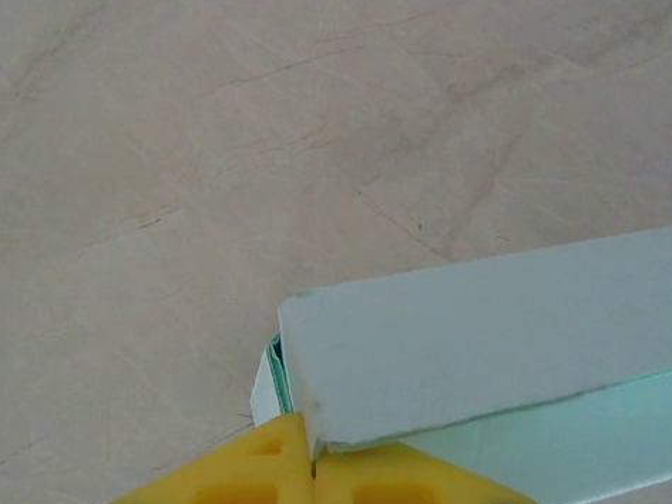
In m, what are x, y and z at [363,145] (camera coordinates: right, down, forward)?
(0.011, -0.043, 0.224)

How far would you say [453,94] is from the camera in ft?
0.779

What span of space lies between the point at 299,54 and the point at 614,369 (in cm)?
17.7

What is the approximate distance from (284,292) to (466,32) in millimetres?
141

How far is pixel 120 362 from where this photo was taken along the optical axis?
0.623 ft

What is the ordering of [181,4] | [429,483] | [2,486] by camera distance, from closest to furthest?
[429,483], [2,486], [181,4]

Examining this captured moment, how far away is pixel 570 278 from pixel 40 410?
0.167 m

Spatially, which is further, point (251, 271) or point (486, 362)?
point (251, 271)

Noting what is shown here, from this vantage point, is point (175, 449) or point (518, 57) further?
point (518, 57)

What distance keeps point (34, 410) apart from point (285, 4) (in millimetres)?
183

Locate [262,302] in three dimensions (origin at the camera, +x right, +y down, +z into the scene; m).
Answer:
(-0.027, 0.018, 0.203)

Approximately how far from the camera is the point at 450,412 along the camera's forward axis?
0.284 feet

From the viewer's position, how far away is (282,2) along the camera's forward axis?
23.2 centimetres

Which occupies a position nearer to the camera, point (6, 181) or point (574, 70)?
point (6, 181)

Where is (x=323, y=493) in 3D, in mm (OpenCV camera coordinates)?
(-1, 29, 67)

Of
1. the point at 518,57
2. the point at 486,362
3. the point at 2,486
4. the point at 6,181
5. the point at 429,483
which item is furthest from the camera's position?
the point at 518,57

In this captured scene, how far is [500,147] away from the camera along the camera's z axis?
23.6 centimetres

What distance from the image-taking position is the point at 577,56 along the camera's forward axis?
25.4cm

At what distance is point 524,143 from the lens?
0.783ft

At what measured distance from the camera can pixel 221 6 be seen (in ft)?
0.743

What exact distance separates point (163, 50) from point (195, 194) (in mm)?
62

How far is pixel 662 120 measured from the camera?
255 millimetres

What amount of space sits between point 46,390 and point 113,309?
0.034m
